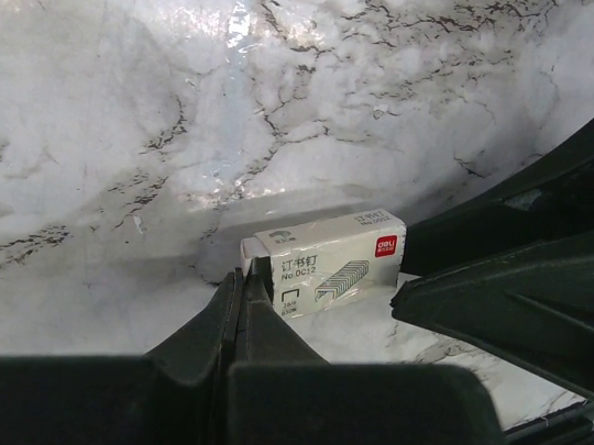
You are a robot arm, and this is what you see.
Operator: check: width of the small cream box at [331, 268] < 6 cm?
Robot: Yes
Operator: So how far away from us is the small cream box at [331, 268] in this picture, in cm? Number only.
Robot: 15.1
